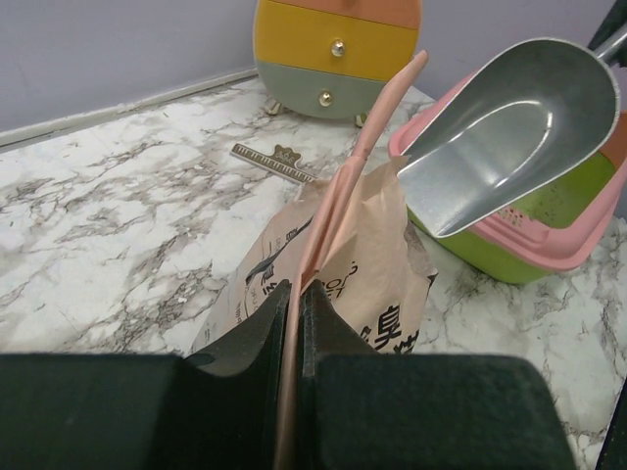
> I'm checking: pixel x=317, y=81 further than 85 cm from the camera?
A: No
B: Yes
A
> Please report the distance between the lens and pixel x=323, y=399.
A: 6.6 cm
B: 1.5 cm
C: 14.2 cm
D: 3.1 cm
D
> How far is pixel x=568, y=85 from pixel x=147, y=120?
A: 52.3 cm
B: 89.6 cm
A
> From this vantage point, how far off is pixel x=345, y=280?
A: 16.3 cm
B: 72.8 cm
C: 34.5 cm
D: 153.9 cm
A
